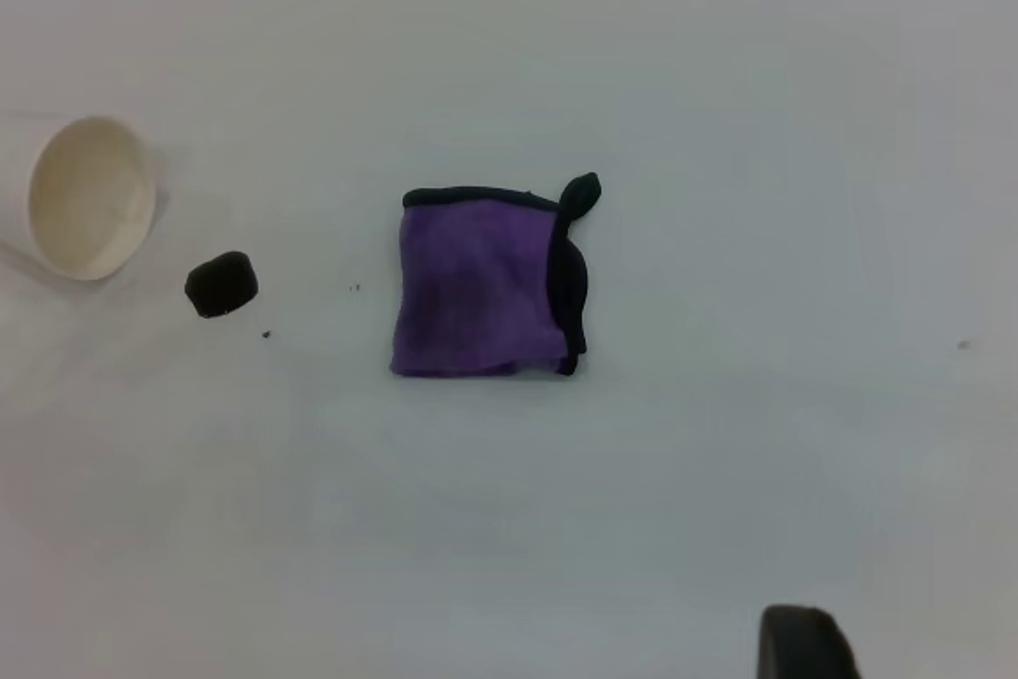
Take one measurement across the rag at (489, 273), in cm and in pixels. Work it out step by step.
Actual size ≈ 10.4 cm
Edge pixels: (402, 268), (588, 280)
Size in pixels = √((588 − 402)² + (280 − 268)²) = 186 px
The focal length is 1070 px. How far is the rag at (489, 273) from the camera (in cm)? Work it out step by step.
Depth = focal length × actual size / size in pixels = 1070 × 10.4 / 186 = 59.8 cm
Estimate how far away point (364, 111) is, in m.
0.673
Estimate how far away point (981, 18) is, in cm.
70.7
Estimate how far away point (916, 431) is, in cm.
54.4
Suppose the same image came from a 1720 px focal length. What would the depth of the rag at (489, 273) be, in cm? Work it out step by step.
Depth = focal length × actual size / size in pixels = 1720 × 10.4 / 186 = 96.2 cm
